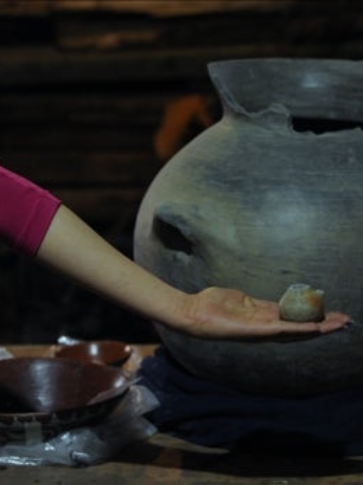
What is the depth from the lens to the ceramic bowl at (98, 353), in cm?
333.7
